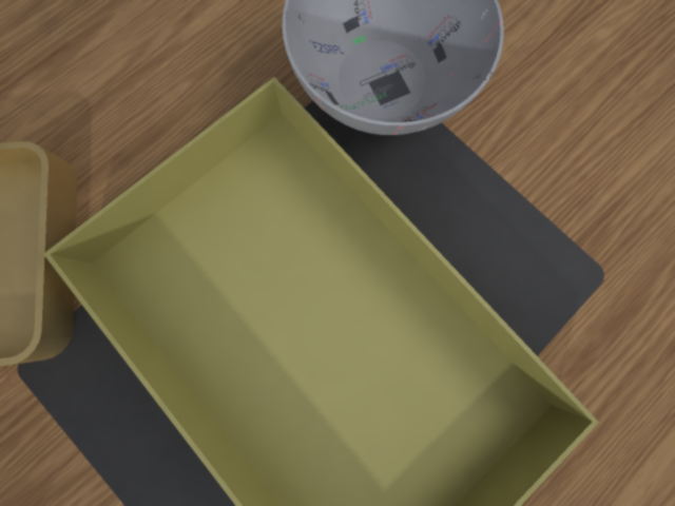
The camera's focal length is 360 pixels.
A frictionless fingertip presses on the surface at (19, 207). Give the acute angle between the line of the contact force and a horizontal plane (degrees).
90°

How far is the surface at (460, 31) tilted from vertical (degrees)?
33°

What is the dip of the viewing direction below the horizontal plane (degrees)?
80°

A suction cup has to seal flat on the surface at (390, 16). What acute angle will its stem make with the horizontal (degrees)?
44°

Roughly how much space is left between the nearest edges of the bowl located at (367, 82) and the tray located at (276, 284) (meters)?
0.009 m

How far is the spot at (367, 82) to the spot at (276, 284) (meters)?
0.194 m

